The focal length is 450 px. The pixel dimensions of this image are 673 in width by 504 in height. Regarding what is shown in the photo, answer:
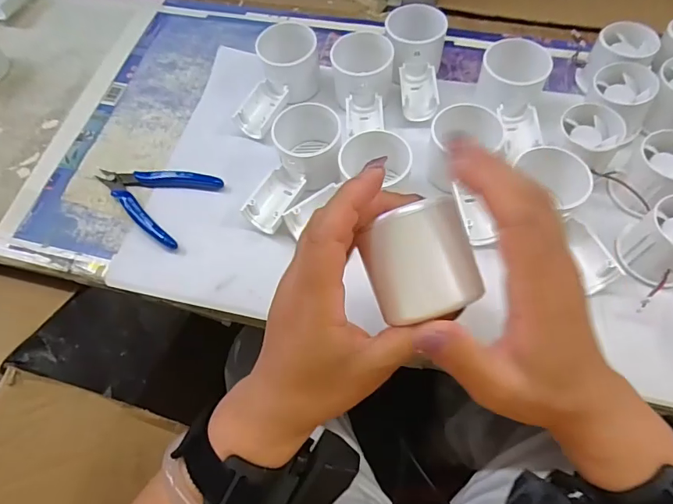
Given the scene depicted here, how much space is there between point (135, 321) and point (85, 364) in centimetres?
11.0

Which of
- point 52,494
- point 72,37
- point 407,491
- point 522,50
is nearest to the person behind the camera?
point 52,494

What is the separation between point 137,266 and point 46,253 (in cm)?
9.1

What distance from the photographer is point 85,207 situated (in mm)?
421

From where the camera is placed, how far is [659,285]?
337 mm

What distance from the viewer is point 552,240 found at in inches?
8.25

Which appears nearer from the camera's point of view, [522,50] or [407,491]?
[522,50]

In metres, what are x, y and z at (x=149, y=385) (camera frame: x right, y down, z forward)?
(-0.307, 0.220, 0.731)

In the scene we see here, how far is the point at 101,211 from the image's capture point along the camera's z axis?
419 millimetres

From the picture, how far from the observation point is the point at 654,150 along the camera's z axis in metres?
0.368

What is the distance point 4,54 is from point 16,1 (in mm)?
84

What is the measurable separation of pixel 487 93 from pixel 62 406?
1.500ft

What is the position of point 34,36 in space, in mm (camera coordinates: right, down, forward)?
(-367, -262, 542)

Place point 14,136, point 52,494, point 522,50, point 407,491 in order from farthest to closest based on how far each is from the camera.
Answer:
point 407,491 > point 14,136 > point 522,50 > point 52,494

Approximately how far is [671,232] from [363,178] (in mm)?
270

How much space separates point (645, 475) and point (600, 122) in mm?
284

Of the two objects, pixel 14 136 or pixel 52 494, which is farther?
pixel 14 136

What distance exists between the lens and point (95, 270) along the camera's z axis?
38.9 cm

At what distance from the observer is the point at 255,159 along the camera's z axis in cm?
43.7

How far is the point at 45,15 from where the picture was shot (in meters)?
0.554

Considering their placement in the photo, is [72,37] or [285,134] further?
[72,37]

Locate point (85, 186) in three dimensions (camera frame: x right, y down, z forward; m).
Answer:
(-0.245, -0.064, 0.434)

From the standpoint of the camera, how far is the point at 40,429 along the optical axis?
334 mm
